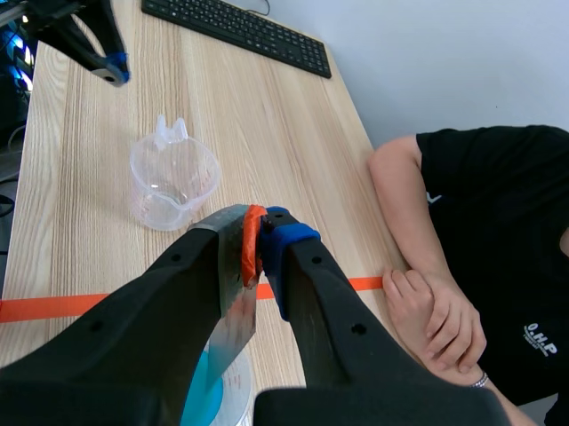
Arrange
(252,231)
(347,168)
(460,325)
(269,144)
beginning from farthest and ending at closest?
(347,168), (269,144), (460,325), (252,231)

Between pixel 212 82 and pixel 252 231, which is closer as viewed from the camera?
pixel 252 231

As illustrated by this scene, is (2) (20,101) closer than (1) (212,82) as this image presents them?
No

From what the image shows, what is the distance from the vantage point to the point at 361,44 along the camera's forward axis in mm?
849

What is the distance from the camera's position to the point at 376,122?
0.940 meters

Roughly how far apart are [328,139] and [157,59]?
1.088 feet

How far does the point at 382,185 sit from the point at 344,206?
9.1cm

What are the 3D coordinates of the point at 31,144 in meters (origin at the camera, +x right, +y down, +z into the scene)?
(-0.294, -0.076, 0.391)

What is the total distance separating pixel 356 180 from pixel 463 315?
294 millimetres

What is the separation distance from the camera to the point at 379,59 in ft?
2.783

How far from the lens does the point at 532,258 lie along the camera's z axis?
0.536m

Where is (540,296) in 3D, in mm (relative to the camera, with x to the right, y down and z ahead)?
(387, 133, 531)

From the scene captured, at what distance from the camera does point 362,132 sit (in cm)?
75.7

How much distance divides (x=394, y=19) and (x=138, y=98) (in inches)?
23.77

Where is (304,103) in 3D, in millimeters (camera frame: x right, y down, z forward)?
(30, -219, 707)

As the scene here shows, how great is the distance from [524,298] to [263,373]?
0.436 metres

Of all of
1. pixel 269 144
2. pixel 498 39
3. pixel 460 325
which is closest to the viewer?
pixel 460 325

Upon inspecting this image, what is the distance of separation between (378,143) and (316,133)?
36.1 cm

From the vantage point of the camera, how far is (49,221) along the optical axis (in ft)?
1.176

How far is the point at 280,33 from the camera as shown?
775mm

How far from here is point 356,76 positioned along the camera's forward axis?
2.944 ft

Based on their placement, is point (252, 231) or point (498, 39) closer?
point (252, 231)

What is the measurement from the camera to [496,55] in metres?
0.728
